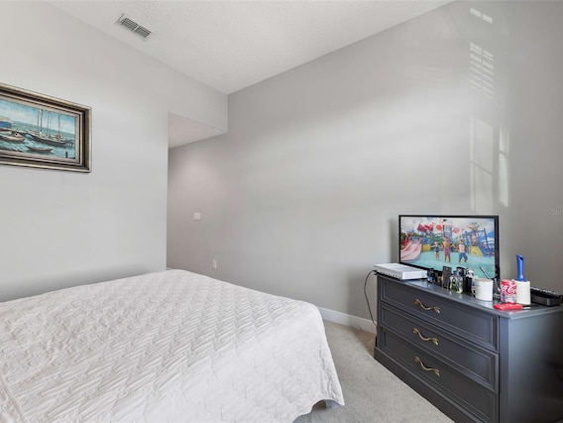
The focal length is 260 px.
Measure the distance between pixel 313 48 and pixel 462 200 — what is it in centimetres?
204

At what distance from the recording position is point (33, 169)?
1.95 m

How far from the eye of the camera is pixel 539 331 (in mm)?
1384

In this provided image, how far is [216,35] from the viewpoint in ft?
8.11

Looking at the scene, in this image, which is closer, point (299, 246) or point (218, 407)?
point (218, 407)

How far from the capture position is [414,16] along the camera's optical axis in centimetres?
235

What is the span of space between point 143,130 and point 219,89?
1.35 metres

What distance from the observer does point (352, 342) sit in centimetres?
238

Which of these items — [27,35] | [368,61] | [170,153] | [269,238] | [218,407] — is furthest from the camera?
[170,153]

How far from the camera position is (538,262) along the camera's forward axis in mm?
1847

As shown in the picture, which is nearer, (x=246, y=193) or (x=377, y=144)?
(x=377, y=144)

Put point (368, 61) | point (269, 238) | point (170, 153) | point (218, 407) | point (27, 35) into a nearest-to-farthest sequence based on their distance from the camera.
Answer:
point (218, 407), point (27, 35), point (368, 61), point (269, 238), point (170, 153)

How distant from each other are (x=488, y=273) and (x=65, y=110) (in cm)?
341

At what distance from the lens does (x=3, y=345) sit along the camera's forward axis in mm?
1053

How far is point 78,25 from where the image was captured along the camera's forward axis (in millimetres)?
2199

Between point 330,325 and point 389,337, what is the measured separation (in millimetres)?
806

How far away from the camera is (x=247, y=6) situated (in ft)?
6.98

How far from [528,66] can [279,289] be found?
9.68 ft

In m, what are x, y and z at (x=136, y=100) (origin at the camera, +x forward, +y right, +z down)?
(2.60, -1.49, -1.13)

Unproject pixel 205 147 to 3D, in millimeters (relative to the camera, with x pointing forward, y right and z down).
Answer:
(4017, -1194, -998)

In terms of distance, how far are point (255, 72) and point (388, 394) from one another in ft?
11.1

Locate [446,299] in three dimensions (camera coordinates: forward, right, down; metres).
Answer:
(1.61, 0.98, 0.52)

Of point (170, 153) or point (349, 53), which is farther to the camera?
point (170, 153)
